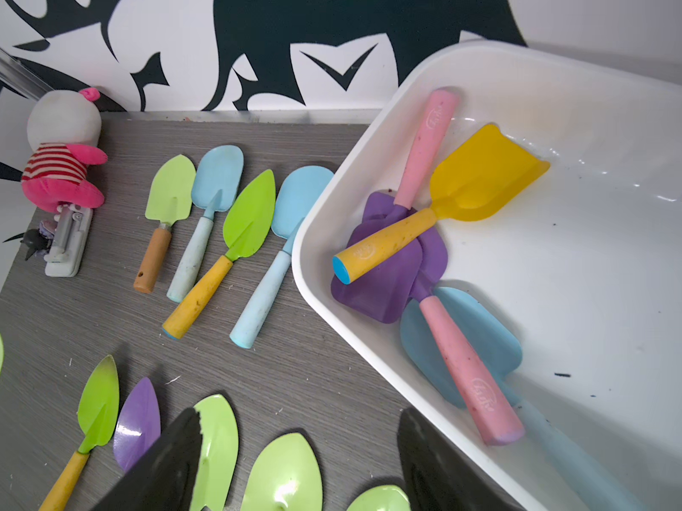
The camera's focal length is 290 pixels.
How should the jaws travel relative to themselves to get to the yellow shovel located at (481, 176)?
Right: 0.151 meters, then up: 0.036 meters, then forward: 0.189 meters.

What distance separates the storage box located at (311, 283) from the camera?
Approx. 0.241 meters.

Left or right: where is the blue shovel located at (486, 336) relative to the jaws?
Right.

how far forward must the claw go to be level with the blue shovel located at (486, 336)
Approx. 0.118 meters.

Sideways distance, fingertips to the storage box located at (311, 283)?
Right: 0.004 meters.

